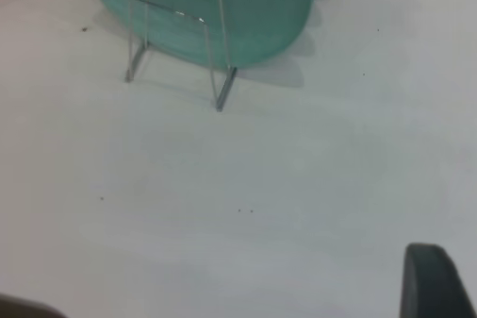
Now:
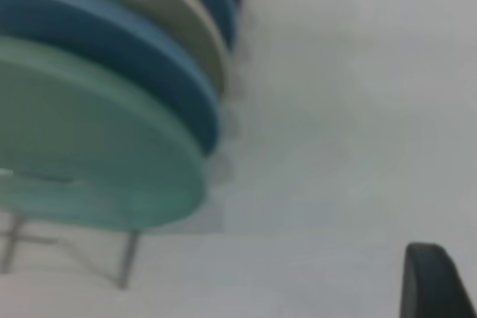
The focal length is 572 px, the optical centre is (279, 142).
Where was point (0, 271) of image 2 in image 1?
[126, 79]
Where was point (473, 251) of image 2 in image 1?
out of view
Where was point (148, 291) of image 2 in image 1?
[239, 116]
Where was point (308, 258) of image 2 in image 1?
[370, 120]
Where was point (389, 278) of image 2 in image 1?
[435, 146]
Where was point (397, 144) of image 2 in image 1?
[455, 56]
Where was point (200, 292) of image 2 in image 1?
[279, 125]
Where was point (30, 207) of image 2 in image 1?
[159, 34]
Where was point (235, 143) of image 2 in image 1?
[321, 31]
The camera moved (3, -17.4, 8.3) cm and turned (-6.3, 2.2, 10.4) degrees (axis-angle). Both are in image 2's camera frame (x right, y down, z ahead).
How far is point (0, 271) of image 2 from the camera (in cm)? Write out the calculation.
Same point in image 1: (126, 79)
Lens distortion: small
Corrected for the turn = (126, 79) rotated by (6.3, -2.2, -10.4) degrees = (85, 45)
Parallax in y = 45 − 271 = -226 px
Pixels from centre = 45 − 142 = -97 px
Depth = (focal length × move down − pixels from centre × move ahead) / parallax = (572 × (-17.4) − (-97) × 8.3) / (-226) = (-9952.8 − (-805.1)) / (-226) = -9147.7 / (-226) = 40.5 cm
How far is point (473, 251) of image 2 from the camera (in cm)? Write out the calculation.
Same point in image 1: out of view, so can't triangulate
Depth by eye ≈ 43.3 cm
